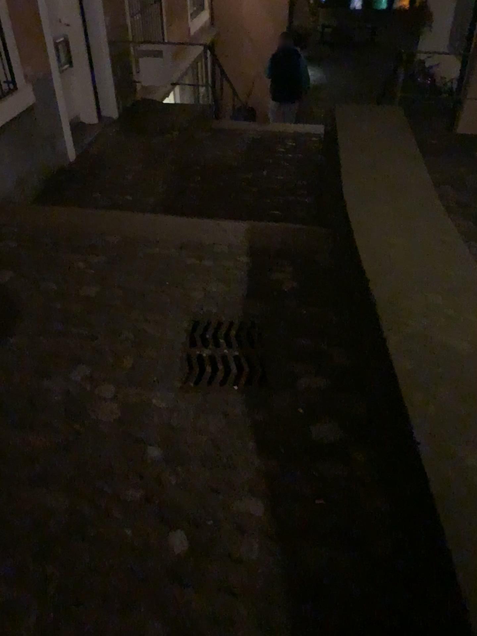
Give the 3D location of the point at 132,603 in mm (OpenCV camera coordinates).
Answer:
(-295, 817, 1477)

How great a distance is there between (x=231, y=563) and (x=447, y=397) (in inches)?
32.5

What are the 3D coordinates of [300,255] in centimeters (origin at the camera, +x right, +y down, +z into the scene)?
(36, -31, 300)

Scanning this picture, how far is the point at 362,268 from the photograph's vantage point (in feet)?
7.60

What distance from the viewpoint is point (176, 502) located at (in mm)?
1739

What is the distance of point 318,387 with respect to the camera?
7.13 feet

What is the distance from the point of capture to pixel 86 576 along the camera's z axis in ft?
5.09

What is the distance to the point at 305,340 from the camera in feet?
7.96

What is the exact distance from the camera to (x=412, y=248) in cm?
236

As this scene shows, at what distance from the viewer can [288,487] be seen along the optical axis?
178cm

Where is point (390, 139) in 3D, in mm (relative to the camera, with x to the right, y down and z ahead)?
(965, -1089, 3346)

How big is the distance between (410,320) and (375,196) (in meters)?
1.01

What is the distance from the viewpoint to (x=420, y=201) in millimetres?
2691

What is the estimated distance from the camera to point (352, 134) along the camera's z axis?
11.6ft
